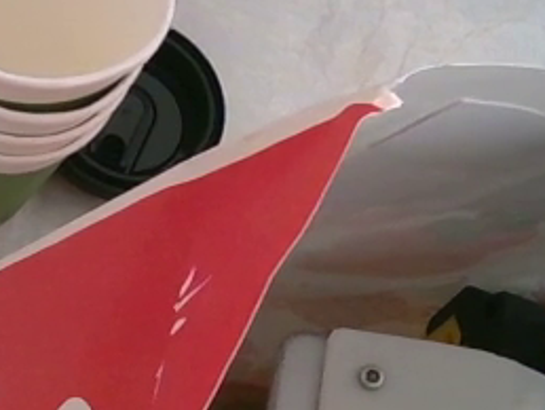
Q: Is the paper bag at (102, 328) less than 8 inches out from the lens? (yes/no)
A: Yes
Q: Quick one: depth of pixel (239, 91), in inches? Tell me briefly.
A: Maybe 18.6 inches.
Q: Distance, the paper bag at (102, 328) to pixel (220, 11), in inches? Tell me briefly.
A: Just about 15.2 inches.
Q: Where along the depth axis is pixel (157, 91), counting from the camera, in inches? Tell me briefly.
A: Around 16.4 inches.
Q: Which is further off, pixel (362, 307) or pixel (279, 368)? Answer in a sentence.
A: Pixel (362, 307) is more distant.
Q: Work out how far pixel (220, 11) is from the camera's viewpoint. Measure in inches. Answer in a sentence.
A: It's 19.2 inches away.
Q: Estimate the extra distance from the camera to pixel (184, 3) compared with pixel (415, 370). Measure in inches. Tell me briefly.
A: Looks like 11.2 inches.
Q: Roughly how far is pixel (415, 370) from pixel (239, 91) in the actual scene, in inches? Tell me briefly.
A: 11.8 inches or so.
